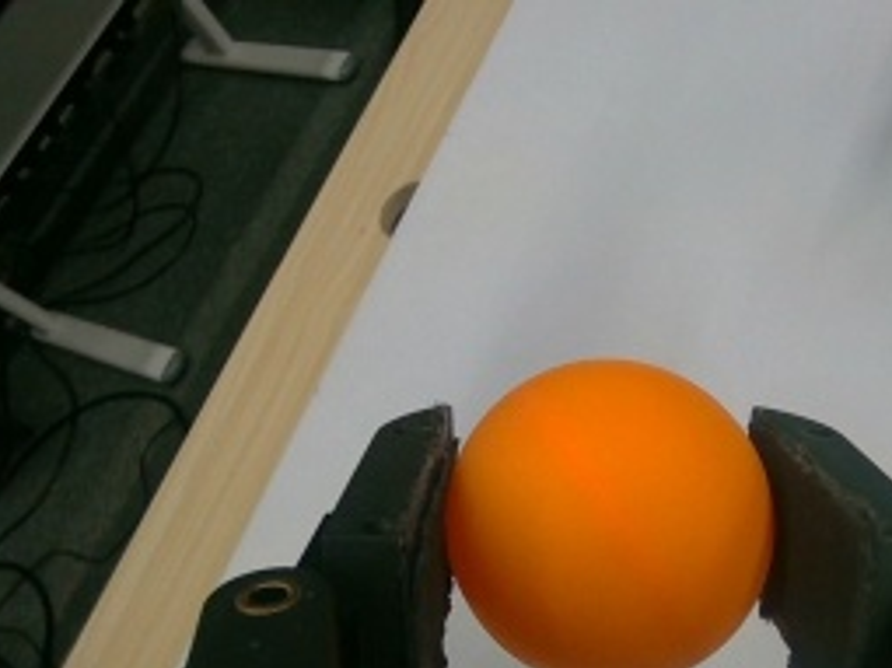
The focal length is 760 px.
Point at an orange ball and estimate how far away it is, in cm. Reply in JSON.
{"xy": [610, 501], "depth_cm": 8.2}
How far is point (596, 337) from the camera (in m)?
0.424
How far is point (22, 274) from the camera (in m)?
1.646
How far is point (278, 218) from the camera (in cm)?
148.7
